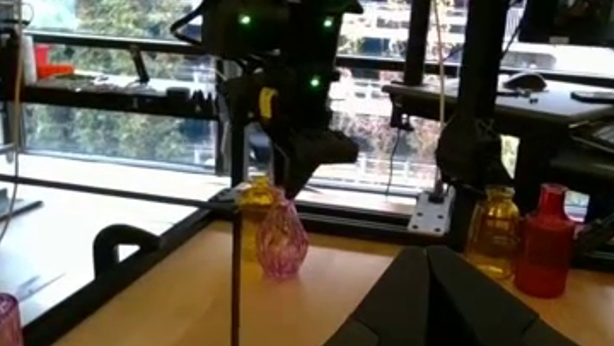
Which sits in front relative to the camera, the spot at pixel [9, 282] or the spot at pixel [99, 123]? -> spot at pixel [9, 282]
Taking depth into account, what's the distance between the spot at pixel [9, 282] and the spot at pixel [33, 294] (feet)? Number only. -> 0.5
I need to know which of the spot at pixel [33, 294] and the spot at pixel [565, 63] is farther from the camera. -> spot at pixel [565, 63]
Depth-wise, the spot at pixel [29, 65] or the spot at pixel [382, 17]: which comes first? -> spot at pixel [29, 65]
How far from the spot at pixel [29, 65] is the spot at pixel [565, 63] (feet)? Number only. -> 8.8
